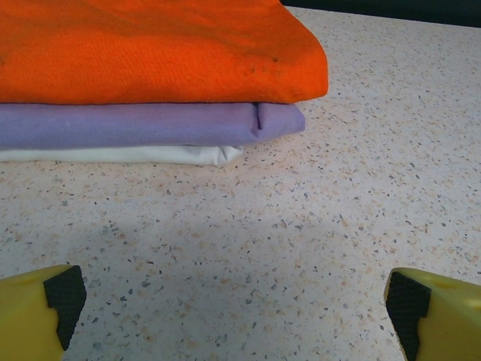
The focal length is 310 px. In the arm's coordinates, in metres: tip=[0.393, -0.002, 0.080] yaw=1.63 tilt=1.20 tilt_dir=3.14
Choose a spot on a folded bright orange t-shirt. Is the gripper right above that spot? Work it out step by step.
Folded bright orange t-shirt: pixel (134, 40)
Where the gripper would land: (211, 338)
Gap right in the image ≈ -0.056 m
Gap up in the image ≈ 0.131 m
Image right, in the arm's axes = (cos(yaw), sin(yaw)) = (cos(1.63), sin(1.63)) = (-0.059, 0.998)
Image up, in the arm's axes = (-sin(yaw), cos(yaw)) = (-0.998, -0.059)
Move = gap right · image right + gap up · image up = -0.056 · (-0.059, 0.998) + 0.131 · (-0.998, -0.059) = (-0.127, -0.064) m
Goal = tip + move = (0.393, -0.002) + (-0.127, -0.064) = (0.266, -0.066) m
Distance to move = √((-0.127)² + (-0.064)²) = 0.142 m
Lined up (within 0.02 m)? 0.142 ≥ 0.02, so no
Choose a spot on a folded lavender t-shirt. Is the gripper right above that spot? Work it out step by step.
Folded lavender t-shirt: pixel (126, 125)
Where the gripper would land: (211, 338)
Gap right in the image ≈ -0.058 m
Gap up in the image ≈ 0.101 m
Image right, in the arm's axes = (cos(yaw), sin(yaw)) = (cos(1.63), sin(1.63)) = (-0.059, 0.998)
Image up, in the arm's axes = (-sin(yaw), cos(yaw)) = (-0.998, -0.059)
Move = gap right · image right + gap up · image up = -0.058 · (-0.059, 0.998) + 0.101 · (-0.998, -0.059) = (-0.097, -0.064) m
Goal = tip + move = (0.393, -0.002) + (-0.097, -0.064) = (0.296, -0.066) m
Distance to move = √((-0.097)² + (-0.064)²) = 0.116 m
Lined up (within 0.02 m)? 0.116 ≥ 0.02, so no
